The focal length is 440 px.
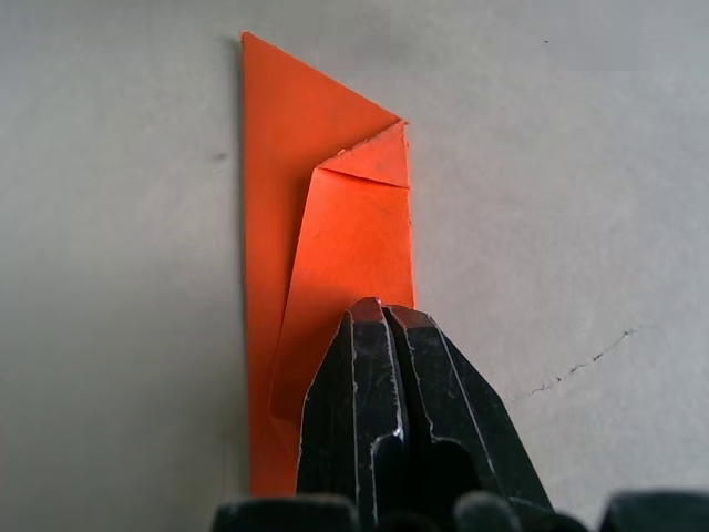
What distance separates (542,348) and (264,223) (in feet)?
0.26

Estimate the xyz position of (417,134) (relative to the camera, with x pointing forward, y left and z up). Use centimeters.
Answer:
(13.9, -2.0, 4.1)

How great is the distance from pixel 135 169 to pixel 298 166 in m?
0.05

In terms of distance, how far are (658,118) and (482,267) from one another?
0.10 metres

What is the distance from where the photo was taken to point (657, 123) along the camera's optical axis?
15.0 cm

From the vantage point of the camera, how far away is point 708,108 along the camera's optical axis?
154 millimetres

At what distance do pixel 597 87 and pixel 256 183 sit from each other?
12.8 centimetres

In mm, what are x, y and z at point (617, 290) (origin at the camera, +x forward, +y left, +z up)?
(119, -73, -8)

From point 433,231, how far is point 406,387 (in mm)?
64

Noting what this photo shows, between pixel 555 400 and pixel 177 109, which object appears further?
pixel 177 109

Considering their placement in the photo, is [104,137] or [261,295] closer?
[261,295]

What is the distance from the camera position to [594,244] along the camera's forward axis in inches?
4.93

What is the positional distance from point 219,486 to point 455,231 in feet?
0.28

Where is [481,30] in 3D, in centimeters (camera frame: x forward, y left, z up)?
(16.5, -4.9, 9.0)

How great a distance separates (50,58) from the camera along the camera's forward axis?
146 mm

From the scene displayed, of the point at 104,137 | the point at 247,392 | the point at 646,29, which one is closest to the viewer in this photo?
the point at 247,392

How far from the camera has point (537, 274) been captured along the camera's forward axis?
119 millimetres

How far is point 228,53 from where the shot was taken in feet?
0.50

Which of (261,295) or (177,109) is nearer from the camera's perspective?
(261,295)

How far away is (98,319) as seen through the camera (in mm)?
105

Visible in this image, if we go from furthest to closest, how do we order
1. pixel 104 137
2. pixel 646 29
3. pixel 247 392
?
pixel 646 29
pixel 104 137
pixel 247 392

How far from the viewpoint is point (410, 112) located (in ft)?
0.47

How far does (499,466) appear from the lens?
55 millimetres
